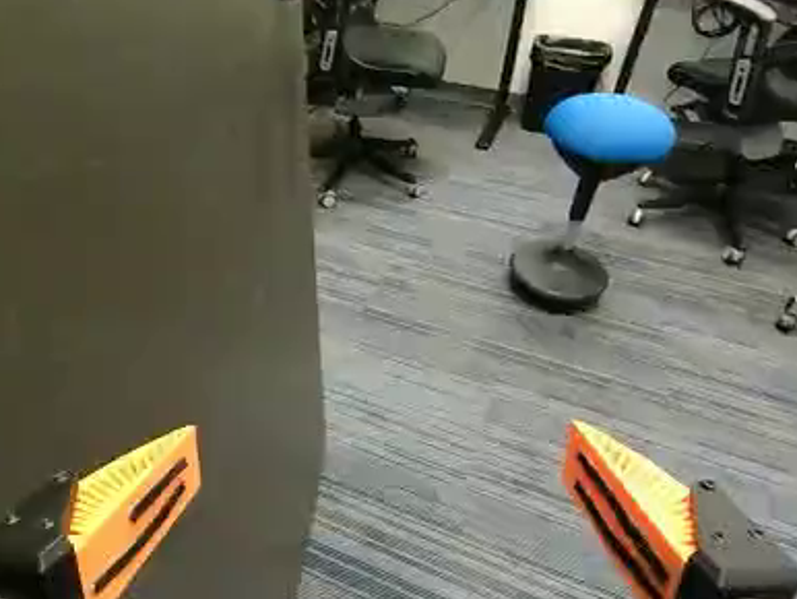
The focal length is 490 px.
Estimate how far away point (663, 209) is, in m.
2.005
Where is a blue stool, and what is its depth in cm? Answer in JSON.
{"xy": [606, 137], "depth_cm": 122.3}
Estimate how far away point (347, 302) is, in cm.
161.5
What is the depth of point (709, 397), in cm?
136.4
